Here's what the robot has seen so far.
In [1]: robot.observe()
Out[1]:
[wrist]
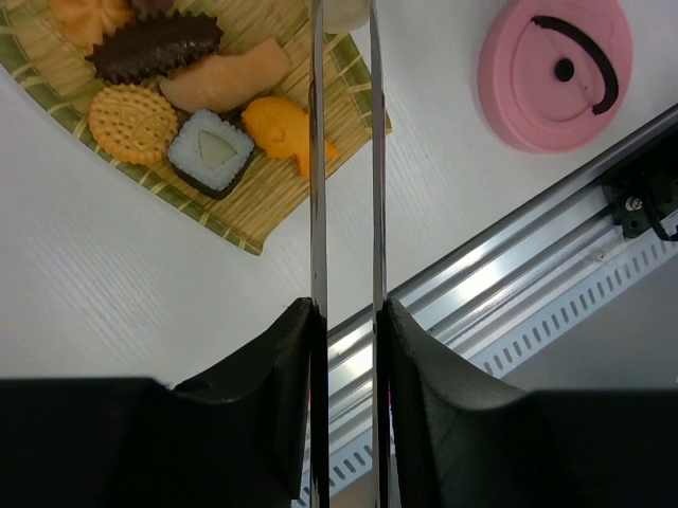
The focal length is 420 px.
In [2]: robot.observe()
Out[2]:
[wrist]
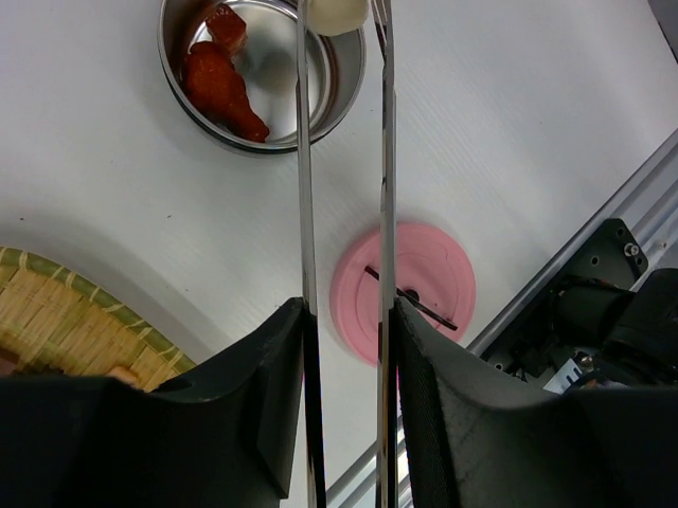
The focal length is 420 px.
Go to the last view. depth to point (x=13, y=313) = 0.258 m
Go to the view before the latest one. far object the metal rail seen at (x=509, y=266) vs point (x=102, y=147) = the metal rail seen at (x=509, y=266)
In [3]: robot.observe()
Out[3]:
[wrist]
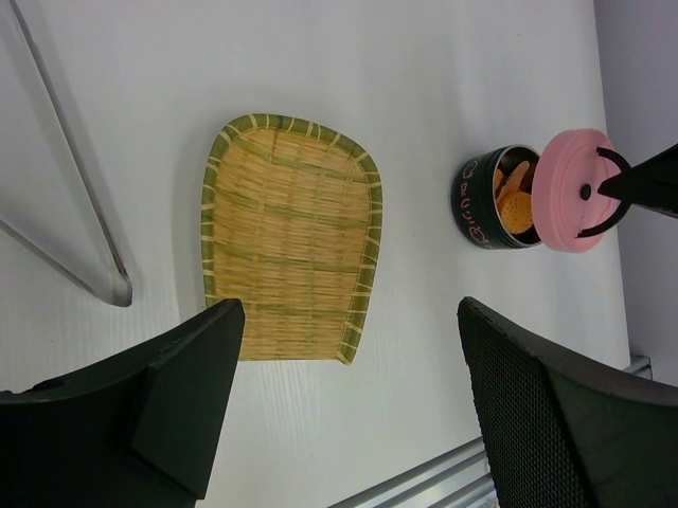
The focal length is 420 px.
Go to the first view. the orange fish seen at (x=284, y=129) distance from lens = 0.254 m
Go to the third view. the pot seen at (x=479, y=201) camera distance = 0.455 m
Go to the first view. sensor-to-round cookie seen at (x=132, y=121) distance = 0.235 m
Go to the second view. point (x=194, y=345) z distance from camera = 0.305 m
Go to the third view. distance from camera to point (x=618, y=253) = 0.696 m
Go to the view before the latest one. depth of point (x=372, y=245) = 0.320 m
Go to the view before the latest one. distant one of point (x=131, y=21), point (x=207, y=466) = point (x=131, y=21)
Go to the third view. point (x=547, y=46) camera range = 0.620 m
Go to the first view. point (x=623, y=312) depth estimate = 0.405 m
